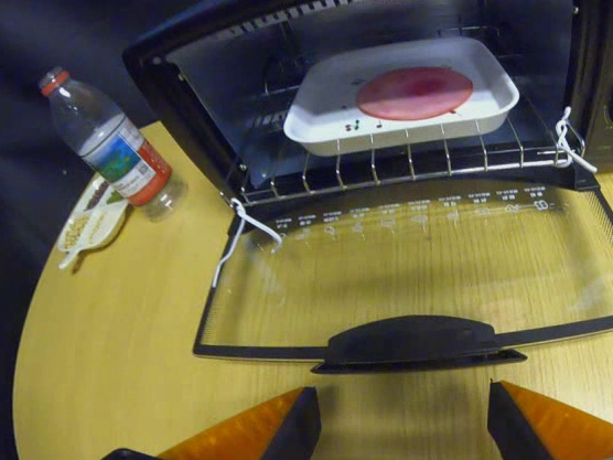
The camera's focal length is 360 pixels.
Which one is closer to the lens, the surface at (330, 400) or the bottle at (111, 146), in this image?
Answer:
Going with the surface at (330, 400).
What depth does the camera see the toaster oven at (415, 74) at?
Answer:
It's roughly 25.9 cm from the lens.
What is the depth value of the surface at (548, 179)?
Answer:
Close to 21.7 cm.
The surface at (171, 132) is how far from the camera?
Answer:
Approximately 23.4 cm.
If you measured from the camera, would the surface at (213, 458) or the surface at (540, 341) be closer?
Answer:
Closer: the surface at (213, 458)
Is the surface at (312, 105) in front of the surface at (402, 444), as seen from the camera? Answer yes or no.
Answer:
no
